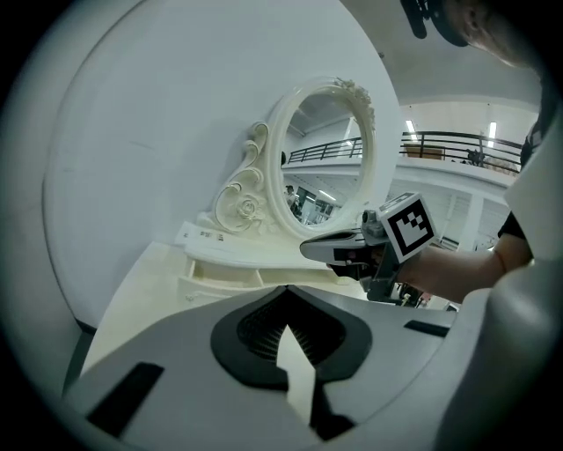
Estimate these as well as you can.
Camera-to-surface at x=169, y=139 range? Use inches.
Answer: 9.8
Report the depth value at the surface at x=368, y=169. Use inches.
Answer: 22.7
Relative to the camera, is the surface at x=332, y=111 nearer than the surface at x=369, y=279?
Answer: Nope
Range to the surface at x=295, y=155? Use inches.
Answer: 16.9
Depth of the surface at x=362, y=268 from the viewer? Use inches.
Answer: 7.5
depth of the surface at x=361, y=179
Use inches.
Answer: 23.6
distance the surface at x=169, y=139 and the surface at x=295, y=155
Use inches.
Answer: 15.1
